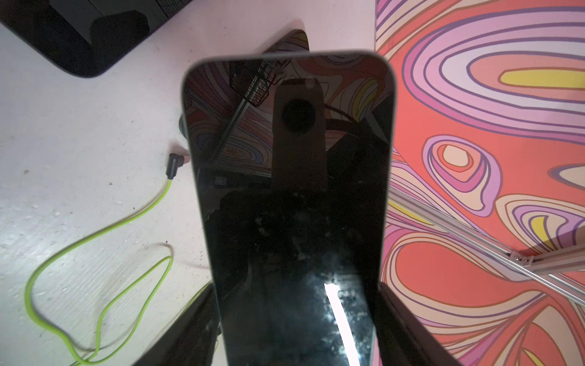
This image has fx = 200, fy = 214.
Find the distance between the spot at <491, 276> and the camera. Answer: 0.552 meters.
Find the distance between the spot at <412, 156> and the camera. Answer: 0.531 meters.
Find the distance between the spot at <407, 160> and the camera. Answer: 0.559 meters.
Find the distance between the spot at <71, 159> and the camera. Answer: 0.120 meters.
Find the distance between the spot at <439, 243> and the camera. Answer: 0.621 meters.
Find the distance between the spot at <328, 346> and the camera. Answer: 0.095 meters.
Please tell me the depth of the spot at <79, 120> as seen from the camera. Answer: 0.116 meters.
